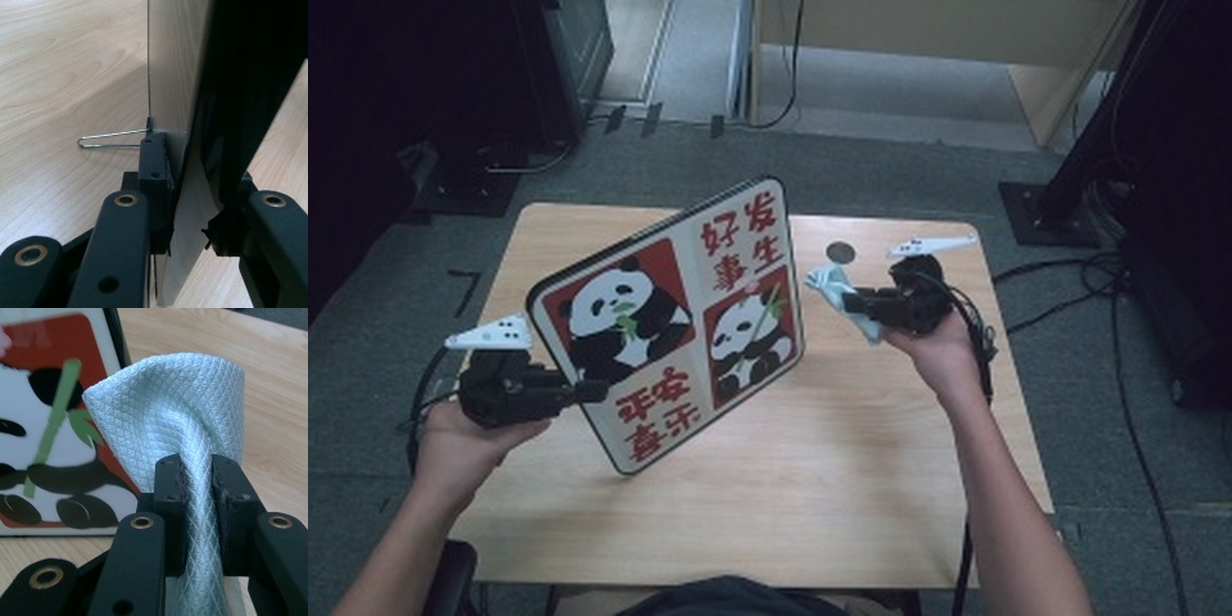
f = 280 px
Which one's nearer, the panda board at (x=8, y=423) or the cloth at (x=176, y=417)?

the cloth

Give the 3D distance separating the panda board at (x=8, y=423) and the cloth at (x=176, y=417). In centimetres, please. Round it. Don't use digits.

thirteen centimetres

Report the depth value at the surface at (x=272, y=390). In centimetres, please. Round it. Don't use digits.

thirty centimetres

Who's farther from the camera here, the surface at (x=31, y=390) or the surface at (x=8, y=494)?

the surface at (x=8, y=494)

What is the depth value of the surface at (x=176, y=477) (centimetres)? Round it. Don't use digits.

eight centimetres

